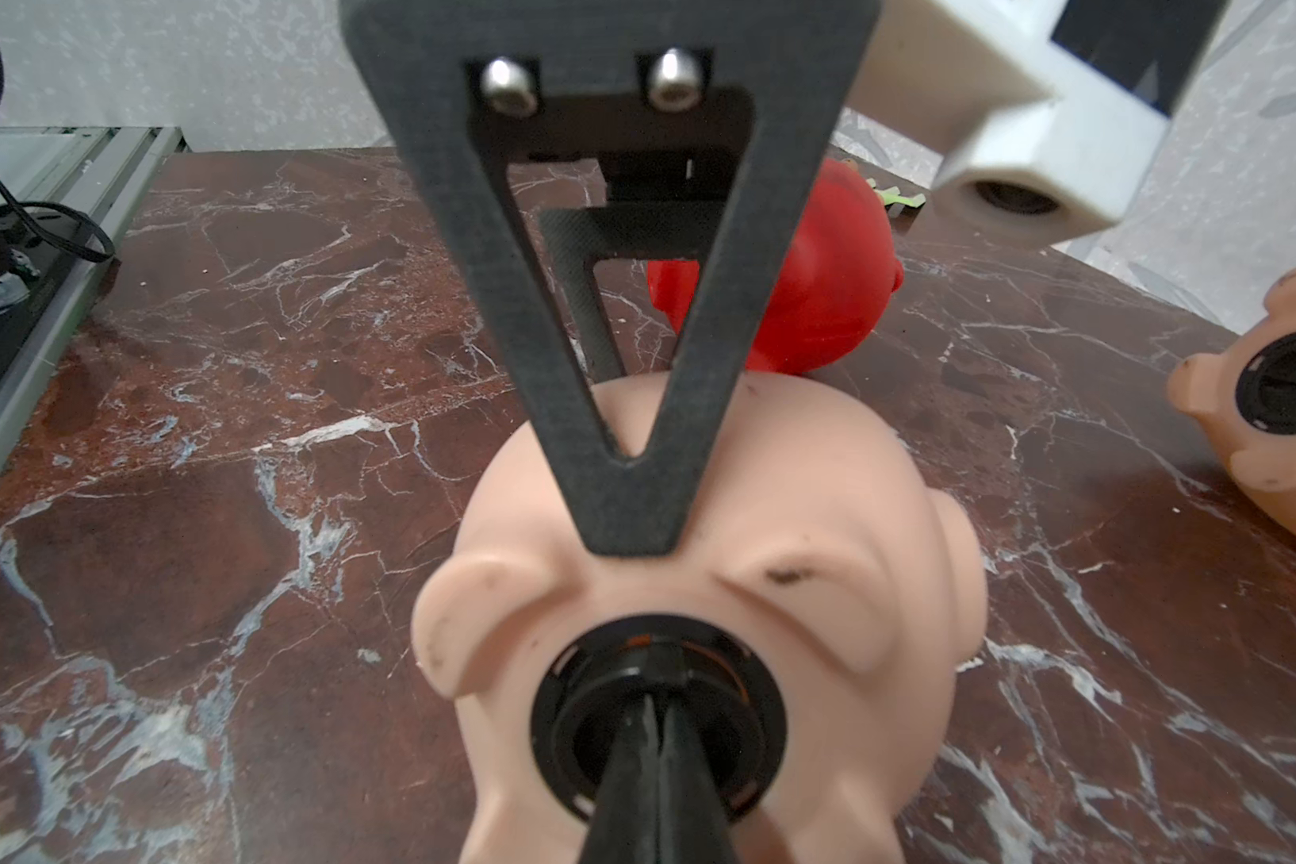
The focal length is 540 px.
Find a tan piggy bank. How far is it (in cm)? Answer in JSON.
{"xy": [824, 563], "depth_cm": 7.6}
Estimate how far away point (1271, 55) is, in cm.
38.3
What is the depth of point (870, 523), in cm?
8.7
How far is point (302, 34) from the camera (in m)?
0.498
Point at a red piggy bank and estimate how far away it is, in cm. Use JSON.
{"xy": [840, 276], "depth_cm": 23.6}
